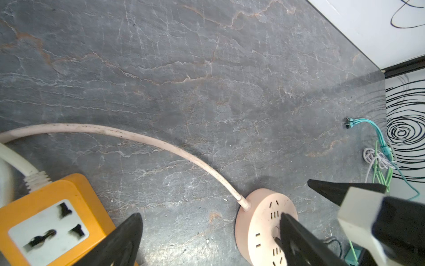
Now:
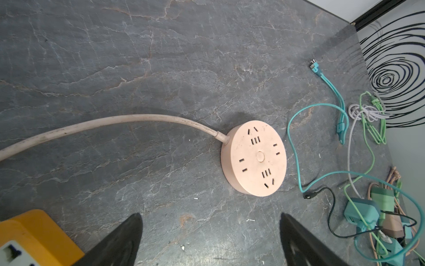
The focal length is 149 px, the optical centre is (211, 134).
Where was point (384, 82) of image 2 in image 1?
[399, 134]
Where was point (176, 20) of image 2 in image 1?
[239, 32]
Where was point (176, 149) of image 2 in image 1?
[218, 151]
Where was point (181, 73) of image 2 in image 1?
[234, 82]
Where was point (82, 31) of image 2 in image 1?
[164, 23]
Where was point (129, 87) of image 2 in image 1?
[191, 85]
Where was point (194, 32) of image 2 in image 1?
[252, 47]
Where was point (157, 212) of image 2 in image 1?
[193, 204]
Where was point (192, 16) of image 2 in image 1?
[253, 32]
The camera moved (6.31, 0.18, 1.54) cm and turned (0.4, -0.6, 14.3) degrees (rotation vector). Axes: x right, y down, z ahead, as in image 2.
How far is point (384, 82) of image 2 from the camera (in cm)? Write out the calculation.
Same point in image 1: (399, 134)
Lens distortion: small
Corrected for the turn = (399, 134) rotated by (-0.4, 0.6, -14.3) degrees = (397, 88)
Shift in x = 397 - 384 = 13 px
Pixels from centre = 397 - 211 = 186 px
Depth = (focal length * move right - pixels from centre * move ahead) / shift = (149 * 6.31 - 186 * 1.54) / 13 = (940.19 - 286.44) / 13 = 653.75 / 13 = 50.3 cm
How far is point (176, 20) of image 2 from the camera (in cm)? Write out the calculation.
Same point in image 1: (239, 32)
Lens distortion: small, but non-square pixels can throw off triangulation
Depth: about 22.9 cm
